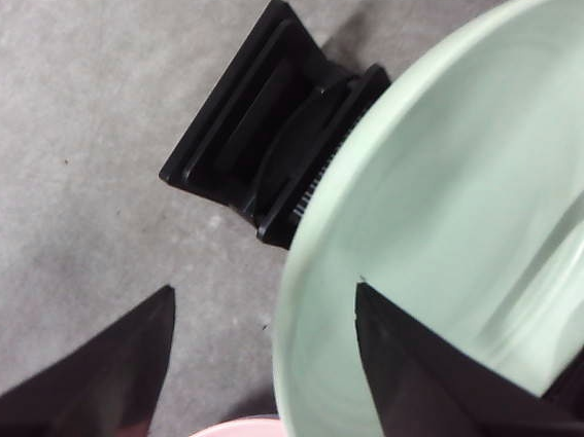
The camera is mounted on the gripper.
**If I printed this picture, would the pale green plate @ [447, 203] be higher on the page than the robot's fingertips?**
yes

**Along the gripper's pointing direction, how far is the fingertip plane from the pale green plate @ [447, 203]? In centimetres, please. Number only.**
6.2

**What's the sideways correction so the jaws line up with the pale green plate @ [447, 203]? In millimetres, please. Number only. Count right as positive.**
71

